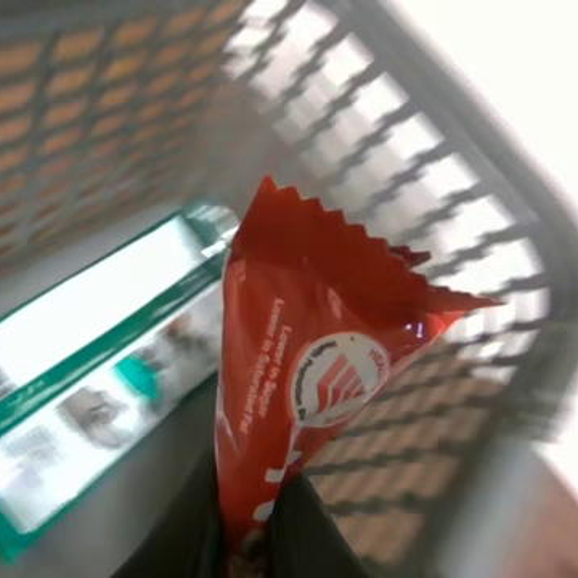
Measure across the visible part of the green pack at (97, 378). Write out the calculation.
Physical size ~ 13.6 cm
Edge pixels: (46, 290), (134, 443)
Size in pixels = sqrt((134 - 46)**2 + (443 - 290)**2) = 177 px
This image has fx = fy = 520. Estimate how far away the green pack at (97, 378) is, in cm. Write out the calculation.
Depth = focal length * physical size / size in pixels = 520 * 13.6 / 177 = 40.0 cm
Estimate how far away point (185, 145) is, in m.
0.435
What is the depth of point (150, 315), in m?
0.436
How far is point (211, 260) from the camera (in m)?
0.487
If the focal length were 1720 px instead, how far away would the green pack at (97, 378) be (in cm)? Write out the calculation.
Depth = focal length * physical size / size in pixels = 1720 * 13.6 / 177 = 132.2 cm
